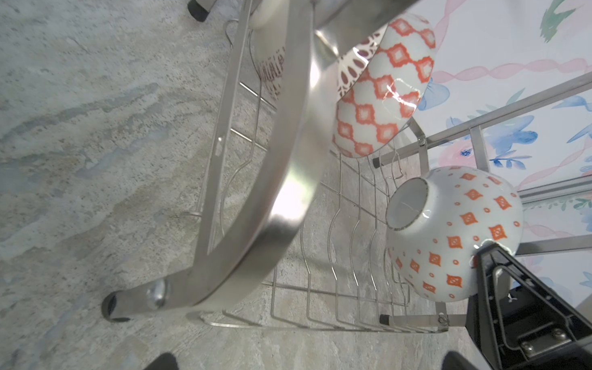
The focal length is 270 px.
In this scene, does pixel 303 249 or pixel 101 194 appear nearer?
pixel 101 194

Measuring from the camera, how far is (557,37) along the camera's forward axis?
1.386 ft

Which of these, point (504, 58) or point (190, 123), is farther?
point (504, 58)

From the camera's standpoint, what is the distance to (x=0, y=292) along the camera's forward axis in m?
0.126

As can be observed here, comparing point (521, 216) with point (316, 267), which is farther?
point (316, 267)

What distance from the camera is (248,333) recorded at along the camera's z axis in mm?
205

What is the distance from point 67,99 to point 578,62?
2.230 ft

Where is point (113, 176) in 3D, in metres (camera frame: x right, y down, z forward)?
(-0.110, -0.004, 0.172)

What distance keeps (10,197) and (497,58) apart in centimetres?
61.3

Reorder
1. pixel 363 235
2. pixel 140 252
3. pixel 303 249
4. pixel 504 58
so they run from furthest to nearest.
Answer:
pixel 504 58, pixel 363 235, pixel 303 249, pixel 140 252

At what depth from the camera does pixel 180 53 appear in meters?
0.231

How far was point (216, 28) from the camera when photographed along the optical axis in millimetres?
268

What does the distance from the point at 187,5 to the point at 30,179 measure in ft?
0.584

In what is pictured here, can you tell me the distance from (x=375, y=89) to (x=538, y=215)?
0.816 metres

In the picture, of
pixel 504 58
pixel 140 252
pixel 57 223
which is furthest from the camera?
pixel 504 58

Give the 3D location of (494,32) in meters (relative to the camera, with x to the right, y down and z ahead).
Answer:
(0.312, -0.222, 0.430)

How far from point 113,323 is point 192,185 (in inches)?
3.69

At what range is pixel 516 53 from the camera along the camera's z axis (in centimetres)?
45.0

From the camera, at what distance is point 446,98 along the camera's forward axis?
536mm

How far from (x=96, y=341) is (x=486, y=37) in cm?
58.4

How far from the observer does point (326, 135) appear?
0.224 ft

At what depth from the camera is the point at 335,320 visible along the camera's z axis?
0.280m

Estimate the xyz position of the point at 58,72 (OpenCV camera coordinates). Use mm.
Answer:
(-134, -59, 168)
